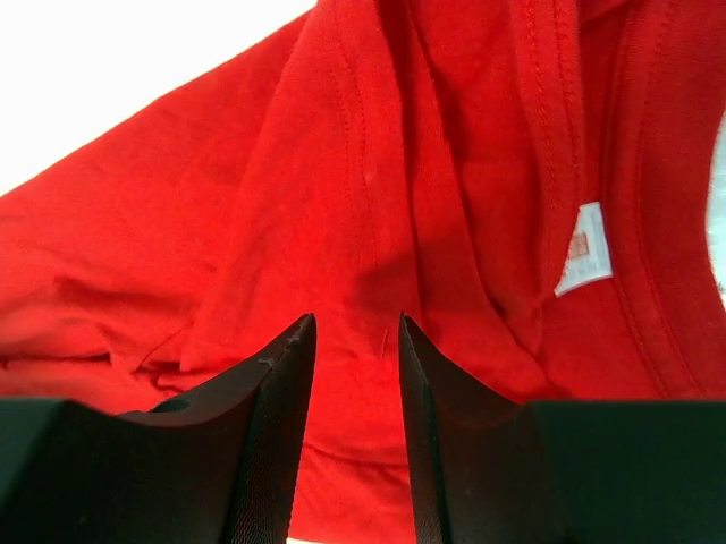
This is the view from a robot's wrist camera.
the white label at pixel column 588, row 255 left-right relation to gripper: right
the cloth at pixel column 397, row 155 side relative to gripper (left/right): right
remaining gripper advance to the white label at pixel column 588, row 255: 1.9 cm
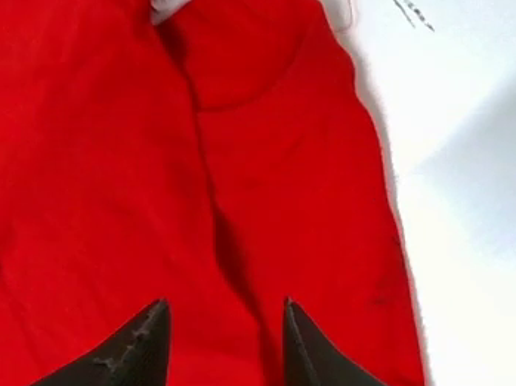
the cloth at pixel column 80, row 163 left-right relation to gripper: left
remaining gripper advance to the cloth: 15.4 cm
